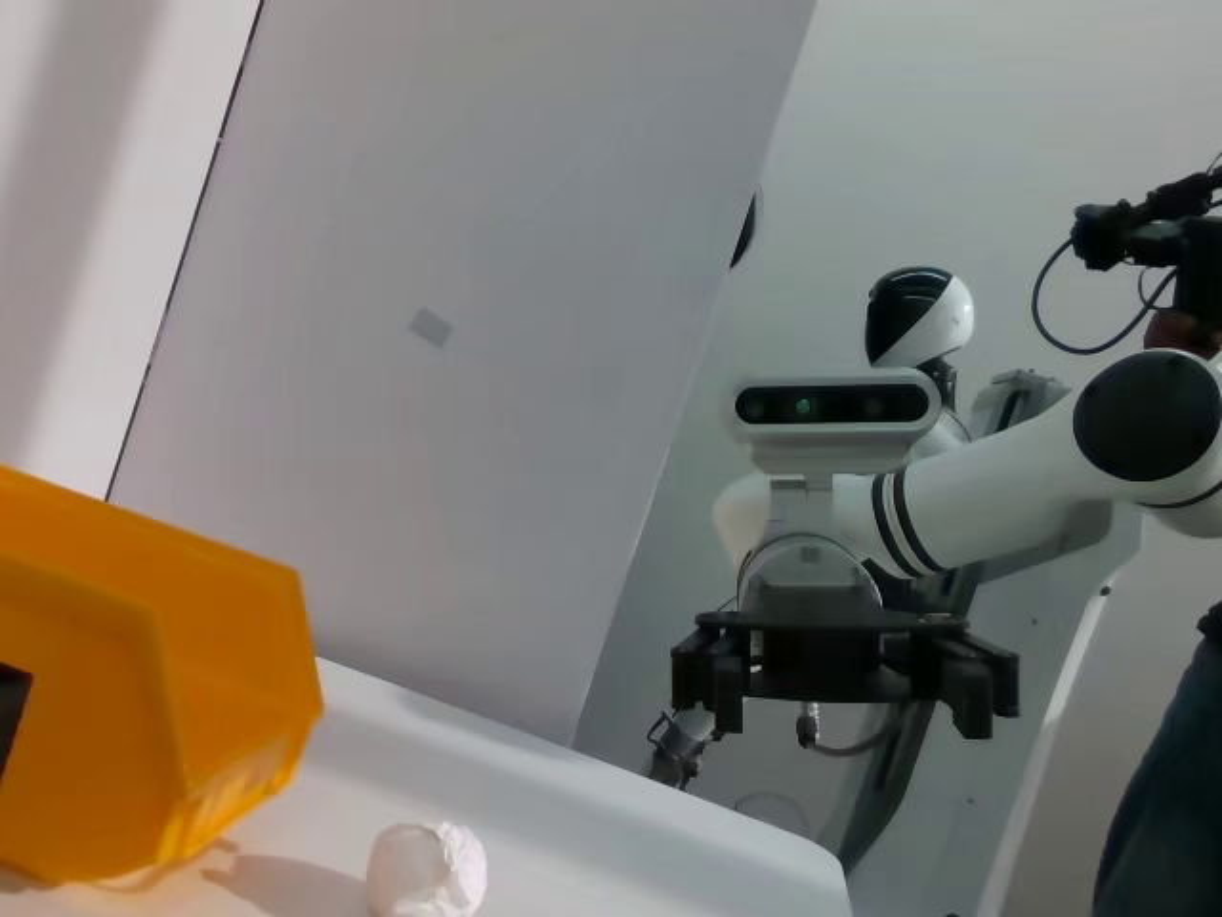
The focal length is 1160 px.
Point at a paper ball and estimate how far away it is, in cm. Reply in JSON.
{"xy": [426, 872], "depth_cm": 49.7}
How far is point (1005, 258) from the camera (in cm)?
234.5
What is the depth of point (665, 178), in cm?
87.1
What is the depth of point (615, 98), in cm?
86.8
